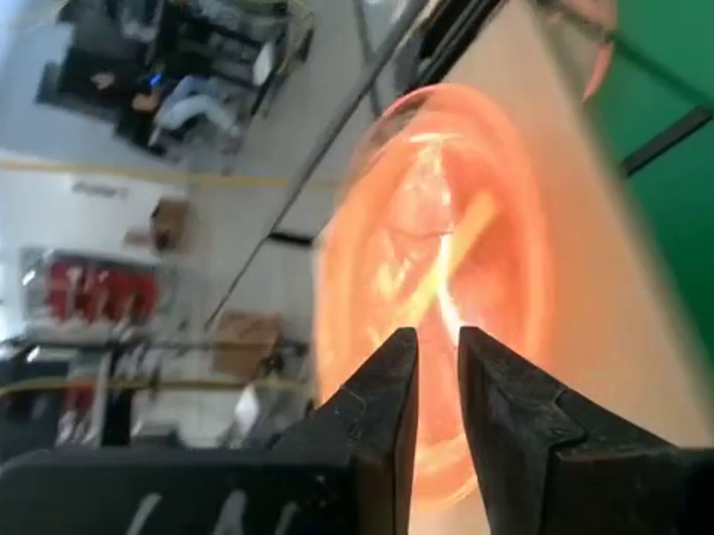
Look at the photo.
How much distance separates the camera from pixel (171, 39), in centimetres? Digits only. 391.2
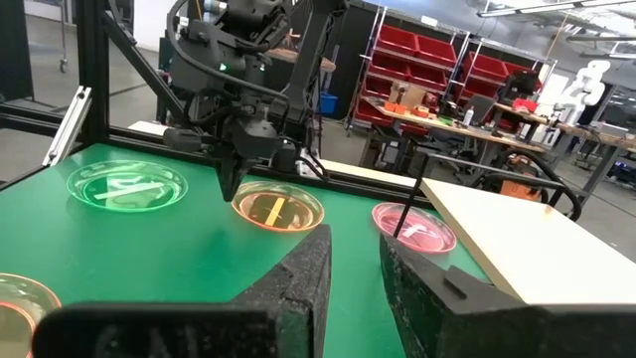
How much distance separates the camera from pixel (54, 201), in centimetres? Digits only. 41.3
